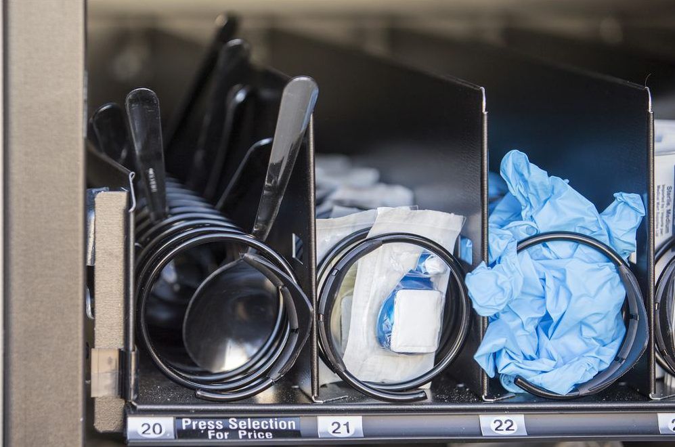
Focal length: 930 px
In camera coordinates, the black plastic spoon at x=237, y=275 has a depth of 16.2 inches.
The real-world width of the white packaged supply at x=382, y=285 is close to 1.5 inches.
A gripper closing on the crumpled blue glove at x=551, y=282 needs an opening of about 3.4 inches.
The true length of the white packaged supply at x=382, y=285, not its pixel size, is 2.9 inches.
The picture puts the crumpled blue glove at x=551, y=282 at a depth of 14.9 inches.
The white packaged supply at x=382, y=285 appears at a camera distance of 15.1 inches.
